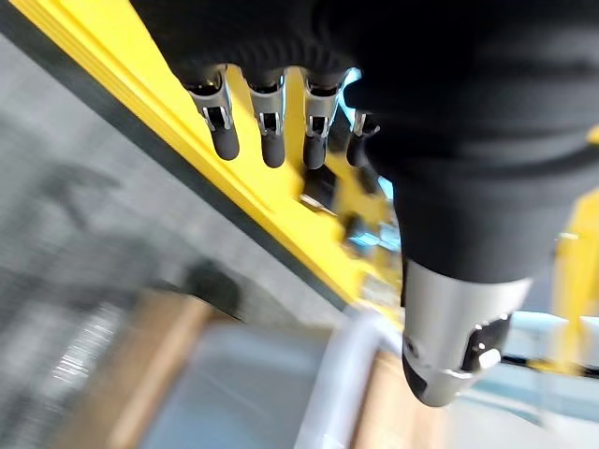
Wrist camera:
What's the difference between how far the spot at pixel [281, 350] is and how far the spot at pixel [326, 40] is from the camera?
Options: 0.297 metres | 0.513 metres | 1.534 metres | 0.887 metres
0.297 metres
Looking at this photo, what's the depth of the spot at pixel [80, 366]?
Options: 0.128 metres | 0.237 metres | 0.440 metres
0.440 metres
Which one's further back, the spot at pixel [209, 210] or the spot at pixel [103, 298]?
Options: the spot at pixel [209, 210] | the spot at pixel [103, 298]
the spot at pixel [209, 210]
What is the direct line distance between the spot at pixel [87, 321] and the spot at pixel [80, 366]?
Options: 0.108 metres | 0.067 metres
0.067 metres
